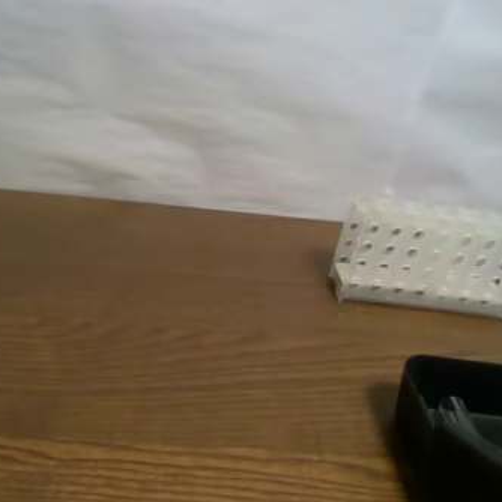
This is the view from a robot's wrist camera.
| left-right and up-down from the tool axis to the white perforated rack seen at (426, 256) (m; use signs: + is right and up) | [0.22, -0.12] |
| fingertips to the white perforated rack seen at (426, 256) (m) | 0.44 |
